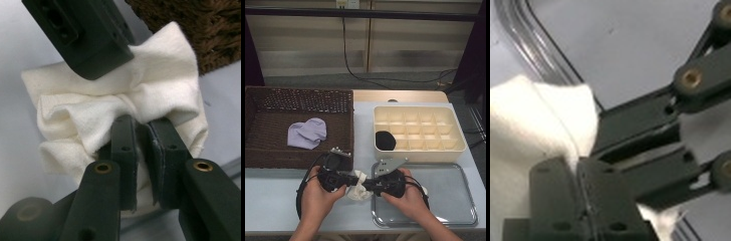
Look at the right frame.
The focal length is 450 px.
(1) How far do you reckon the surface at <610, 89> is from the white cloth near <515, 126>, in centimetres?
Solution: About 9.2 centimetres
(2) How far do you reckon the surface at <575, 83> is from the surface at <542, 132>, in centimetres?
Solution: About 8.0 centimetres
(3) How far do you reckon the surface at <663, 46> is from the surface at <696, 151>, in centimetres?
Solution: About 5.1 centimetres
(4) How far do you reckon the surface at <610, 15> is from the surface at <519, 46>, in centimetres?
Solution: About 5.0 centimetres
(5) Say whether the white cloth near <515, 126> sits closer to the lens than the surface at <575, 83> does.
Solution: Yes
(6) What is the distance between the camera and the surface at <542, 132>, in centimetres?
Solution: About 10.2 centimetres
